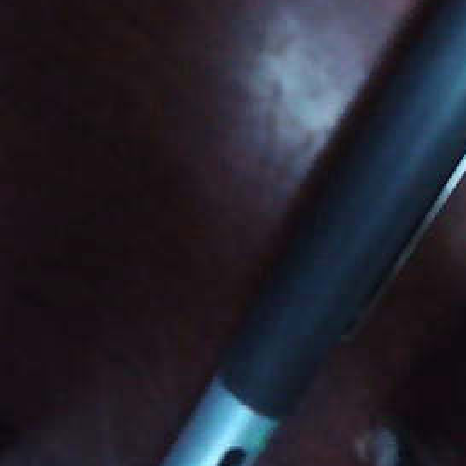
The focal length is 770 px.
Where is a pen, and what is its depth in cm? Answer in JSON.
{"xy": [369, 248], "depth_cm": 9.3}
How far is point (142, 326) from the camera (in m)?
0.102
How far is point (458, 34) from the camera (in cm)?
8.9
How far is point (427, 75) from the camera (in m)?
0.090
